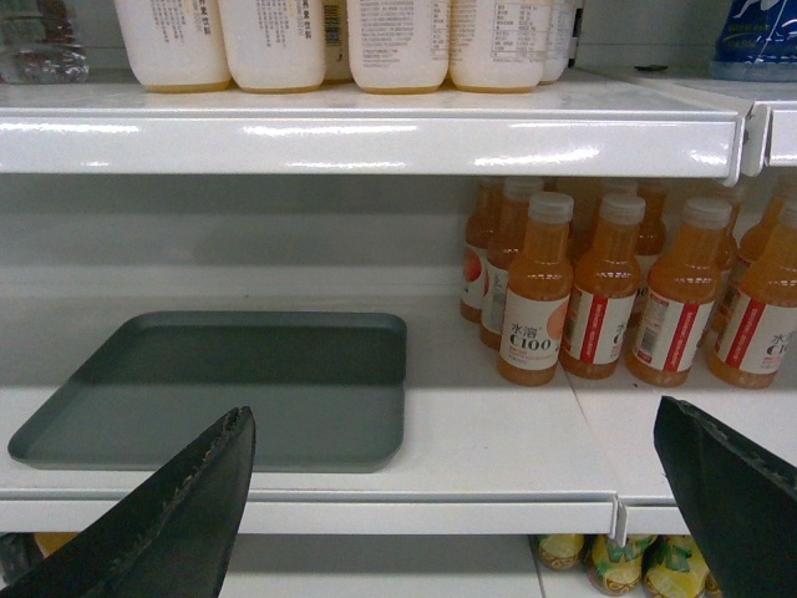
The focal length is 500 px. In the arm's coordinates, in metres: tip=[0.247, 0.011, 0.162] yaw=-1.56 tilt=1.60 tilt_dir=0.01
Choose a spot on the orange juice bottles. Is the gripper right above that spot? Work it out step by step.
Orange juice bottles: pixel (536, 299)
Going straight down, the gripper lands: below the picture
Gap right in the picture ≈ 0.110 m
Gap up in the picture ≈ 0.344 m
Picture right, in the arm's axes = (cos(yaw), sin(yaw)) = (cos(-1.56), sin(-1.56)) = (0.011, -1.000)
Picture up, in the arm's axes = (-sin(yaw), cos(yaw)) = (1.000, 0.011)
Move = gap right · picture right + gap up · picture up = 0.110 · (0.011, -1.000) + 0.344 · (1.000, 0.011) = (0.345, -0.106) m
New position = tip + move = (0.247, 0.011) + (0.345, -0.106) = (0.592, -0.095) m
Length of the move = √(0.345² + (-0.106)²) = 0.361 m
Lined up (within 0.02 m)? 0.361 ≥ 0.02, so no
